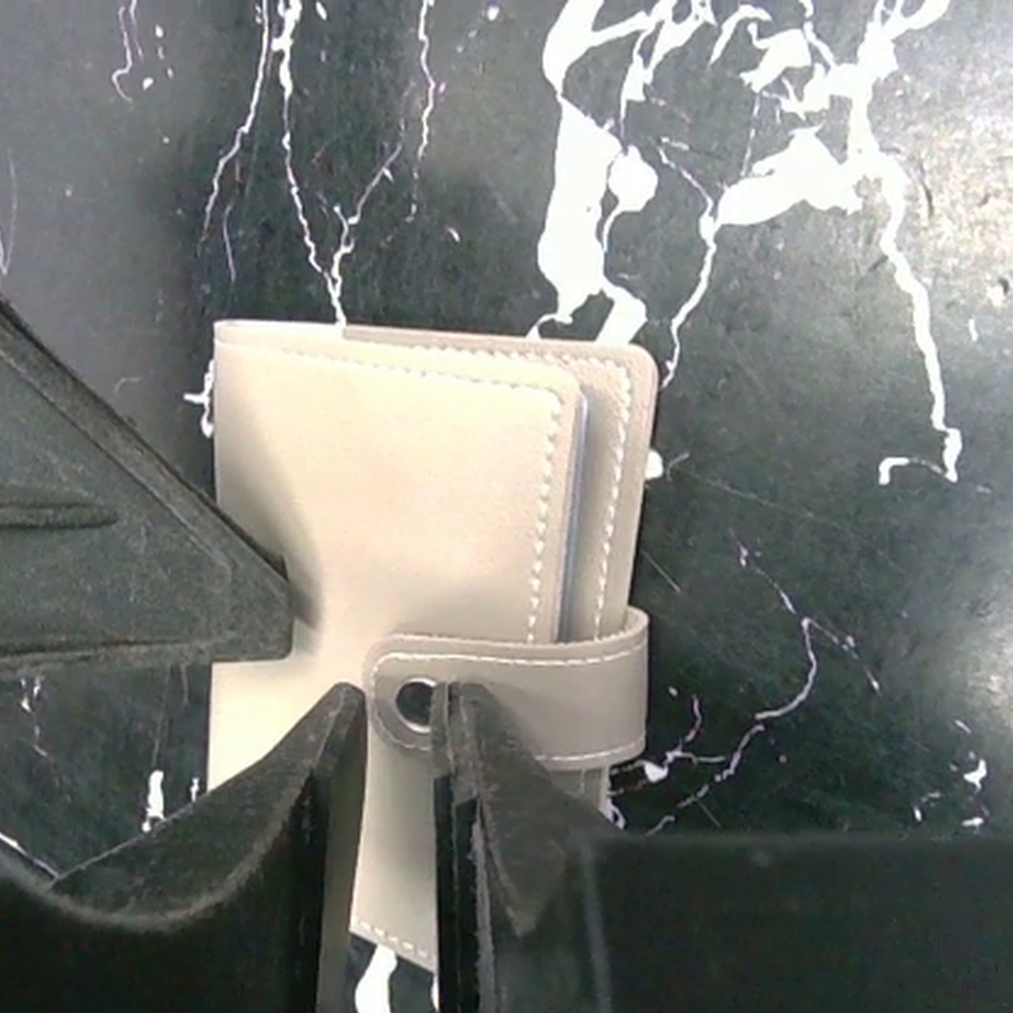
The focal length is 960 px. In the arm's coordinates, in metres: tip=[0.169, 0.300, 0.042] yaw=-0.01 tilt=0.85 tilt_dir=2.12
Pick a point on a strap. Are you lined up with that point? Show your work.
Strap: at (575, 695)
Spot straight below the gripper: (414, 693)
Gap right in the image: about 0.025 m
Gap up in the image: about 0.002 m
Image right, in the arm's axes = (cos(yaw), sin(yaw)) = (cos(-0.01), sin(-0.01)) = (1.000, -0.010)
Image up, in the arm's axes = (-sin(yaw), cos(yaw)) = (0.010, 1.000)
Move = gap right * image right + gap up * image up = 0.025 * (1.000, -0.010) + 0.002 * (0.010, 1.000) = (0.025, 0.002) m
Goal = tip + move = (0.169, 0.300) + (0.025, 0.002) = (0.194, 0.302) m
Distance to move = sqrt(0.025^2 + 0.002^2) = 0.025 m
Lined up (within 0.02 m)? 0.025 >= 0.02, so no
